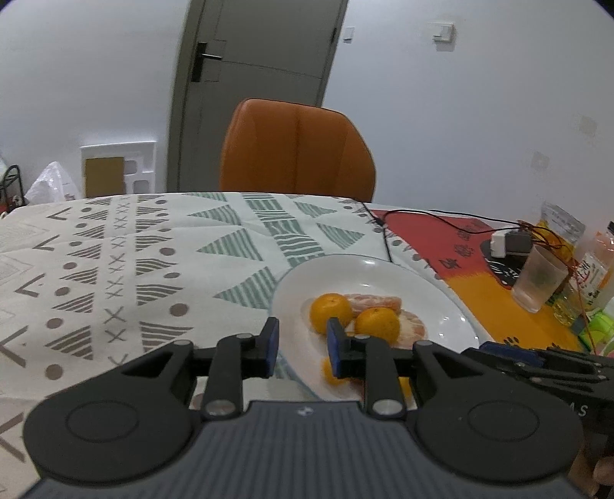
> Find the depth of pixel (166, 80). In cm, please.
~117.3cm.
> Let me know the depth of pixel (224, 167). In cm, please.
~60.5cm.
> Which sits in front relative to the camera, pixel (100, 321) or pixel (361, 182)?
Pixel (100, 321).
> closest to cam between pixel (112, 95) and pixel (235, 157)?
Pixel (235, 157).
> Tell me the distance from the viewpoint to pixel (369, 86). In cm, please.
~121.6cm.
> Measure how far pixel (166, 80) and pixel (224, 167) are from each other. In cm, please.
~108.2cm.
